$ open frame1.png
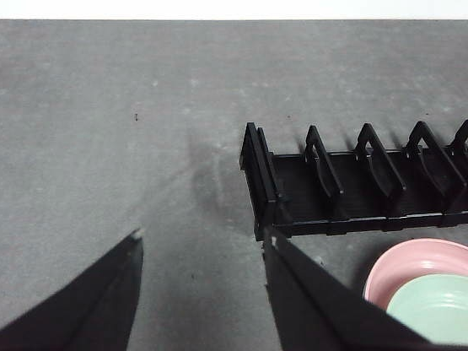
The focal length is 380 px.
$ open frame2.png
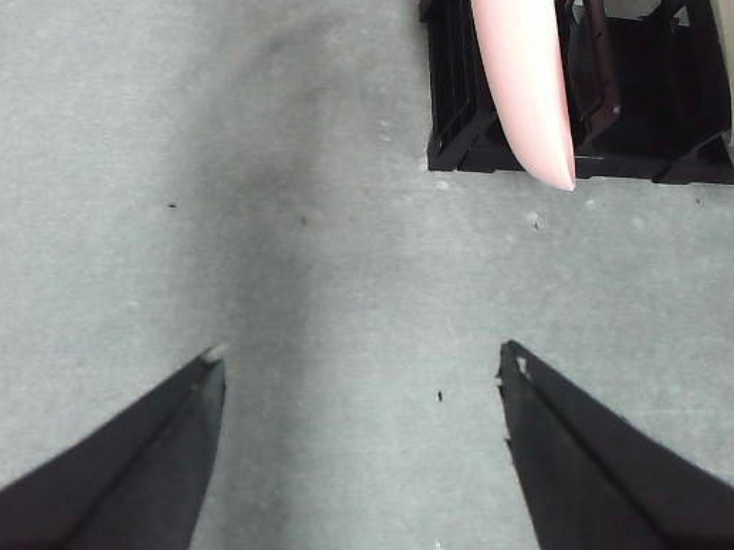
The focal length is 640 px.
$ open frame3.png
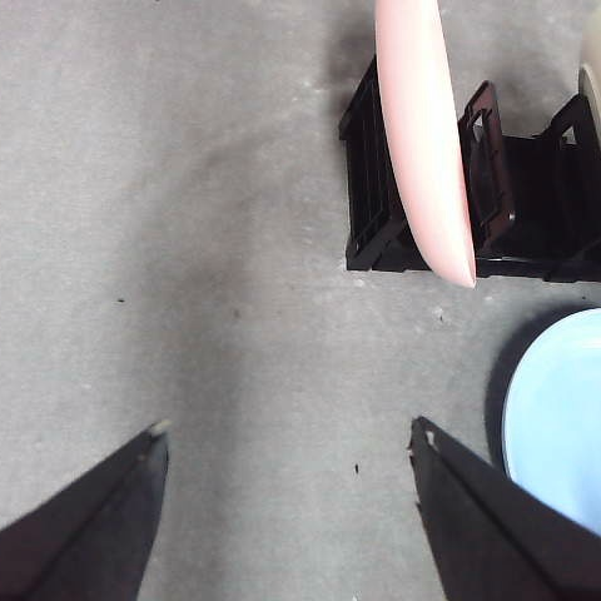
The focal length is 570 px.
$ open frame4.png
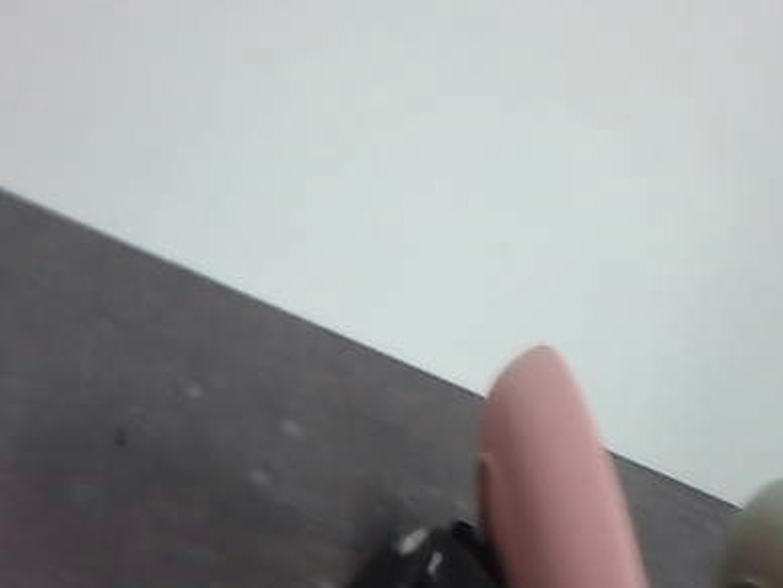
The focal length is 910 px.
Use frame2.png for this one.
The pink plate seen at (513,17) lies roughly 19.8 centimetres from the fingertips.
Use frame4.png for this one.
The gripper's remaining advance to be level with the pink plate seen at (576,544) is 14.6 centimetres.
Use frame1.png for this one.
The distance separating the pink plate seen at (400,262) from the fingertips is 37.1 centimetres.
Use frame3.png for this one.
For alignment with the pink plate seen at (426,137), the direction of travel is right.
